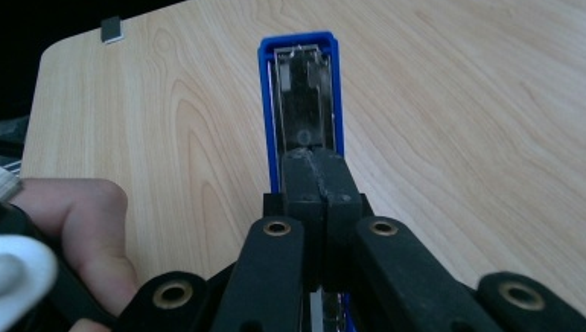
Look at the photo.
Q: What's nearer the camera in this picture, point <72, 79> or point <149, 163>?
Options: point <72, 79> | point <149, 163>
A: point <149, 163>
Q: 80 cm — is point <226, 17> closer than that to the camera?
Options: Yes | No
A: Yes
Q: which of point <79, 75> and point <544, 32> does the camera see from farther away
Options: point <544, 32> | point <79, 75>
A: point <79, 75>
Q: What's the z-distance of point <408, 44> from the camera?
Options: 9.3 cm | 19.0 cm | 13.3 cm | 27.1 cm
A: 27.1 cm
